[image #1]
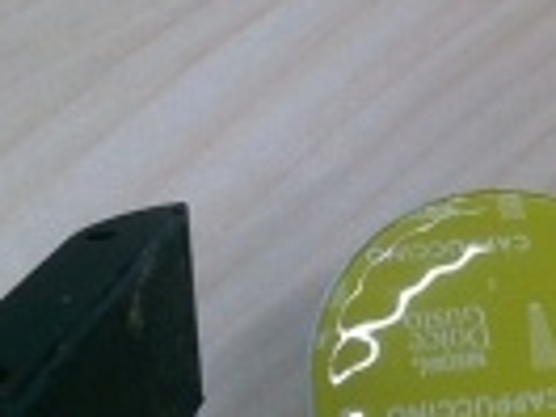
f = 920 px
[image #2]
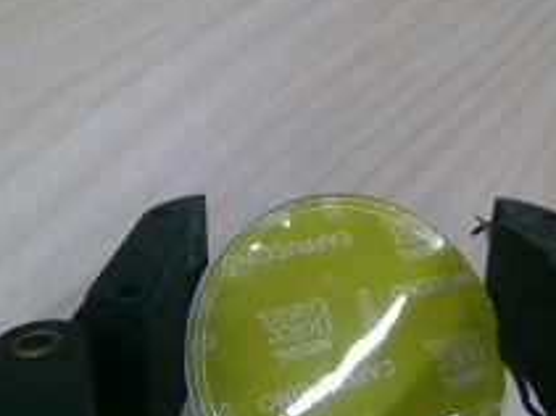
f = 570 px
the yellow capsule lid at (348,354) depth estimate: 0.076 m
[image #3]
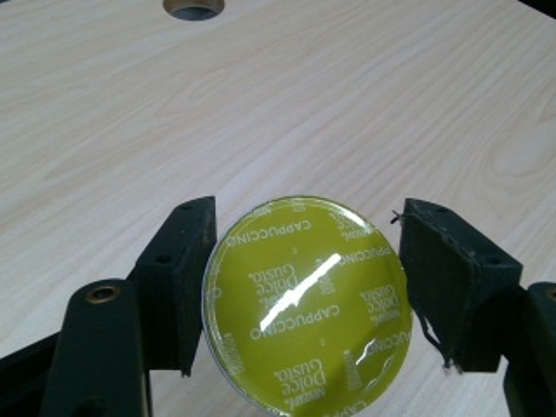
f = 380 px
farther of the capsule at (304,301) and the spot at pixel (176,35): the spot at pixel (176,35)
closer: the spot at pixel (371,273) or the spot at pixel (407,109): the spot at pixel (371,273)
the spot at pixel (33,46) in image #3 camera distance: 0.266 m
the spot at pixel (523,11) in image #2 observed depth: 0.203 m
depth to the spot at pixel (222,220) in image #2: 0.146 m
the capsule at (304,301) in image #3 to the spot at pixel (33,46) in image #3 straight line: 0.293 m
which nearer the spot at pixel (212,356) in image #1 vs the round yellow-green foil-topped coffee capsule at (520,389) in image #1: the round yellow-green foil-topped coffee capsule at (520,389) in image #1
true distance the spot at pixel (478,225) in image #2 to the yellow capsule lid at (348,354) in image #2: 0.094 m
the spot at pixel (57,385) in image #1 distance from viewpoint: 0.073 m
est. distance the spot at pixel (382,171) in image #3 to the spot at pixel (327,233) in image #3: 0.162 m
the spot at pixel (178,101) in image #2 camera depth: 0.161 m
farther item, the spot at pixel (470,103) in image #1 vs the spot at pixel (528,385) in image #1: the spot at pixel (470,103) in image #1
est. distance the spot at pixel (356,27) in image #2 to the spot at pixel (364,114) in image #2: 0.036 m
